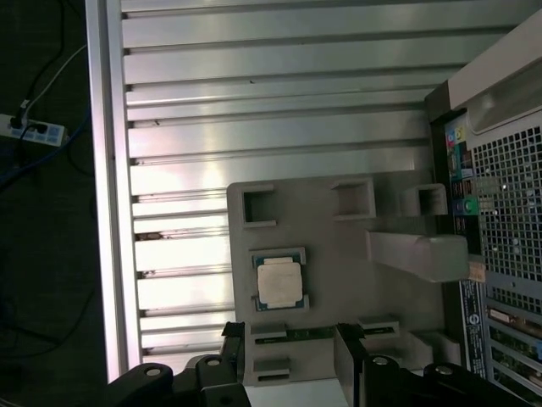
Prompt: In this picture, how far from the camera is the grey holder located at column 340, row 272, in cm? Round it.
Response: 35 cm

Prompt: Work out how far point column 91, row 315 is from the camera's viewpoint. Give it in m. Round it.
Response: 1.13 m

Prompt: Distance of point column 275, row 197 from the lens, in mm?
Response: 347 mm

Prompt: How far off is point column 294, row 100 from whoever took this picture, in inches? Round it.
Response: 14 in

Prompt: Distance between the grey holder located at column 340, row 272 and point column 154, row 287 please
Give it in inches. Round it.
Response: 8 in

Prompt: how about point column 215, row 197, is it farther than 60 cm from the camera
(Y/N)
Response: N

